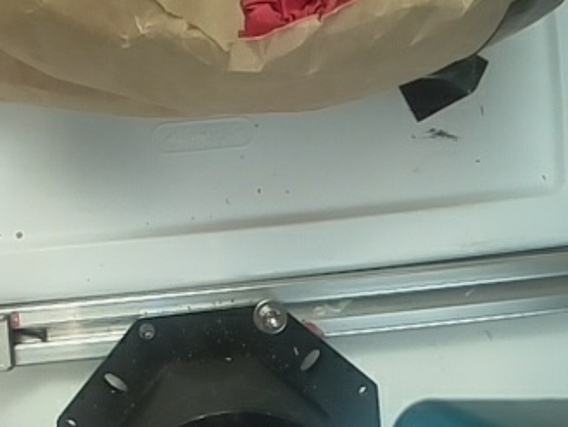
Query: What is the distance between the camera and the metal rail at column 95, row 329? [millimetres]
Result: 259
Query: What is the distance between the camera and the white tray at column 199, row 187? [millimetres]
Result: 267
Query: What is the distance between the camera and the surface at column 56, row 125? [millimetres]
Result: 253
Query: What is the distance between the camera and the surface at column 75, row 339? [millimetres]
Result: 257
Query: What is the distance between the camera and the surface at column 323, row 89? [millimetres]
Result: 169
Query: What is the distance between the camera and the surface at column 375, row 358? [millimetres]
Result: 296
